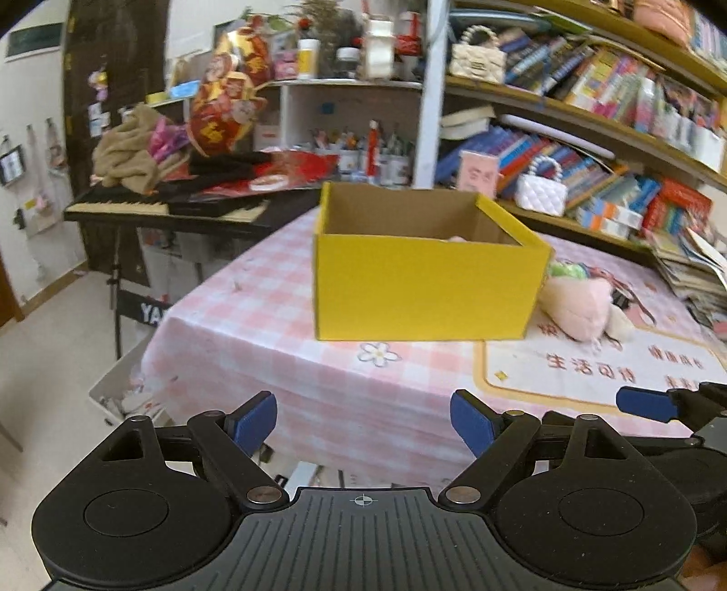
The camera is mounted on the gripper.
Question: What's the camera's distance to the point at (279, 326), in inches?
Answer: 14.4 in

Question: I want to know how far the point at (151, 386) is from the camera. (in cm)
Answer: 40.6 cm

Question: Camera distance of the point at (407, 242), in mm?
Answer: 290 mm

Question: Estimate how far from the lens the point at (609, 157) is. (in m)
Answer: 0.636 m

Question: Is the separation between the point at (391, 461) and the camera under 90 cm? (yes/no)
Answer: yes

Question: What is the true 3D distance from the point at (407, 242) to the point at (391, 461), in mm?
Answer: 241 mm

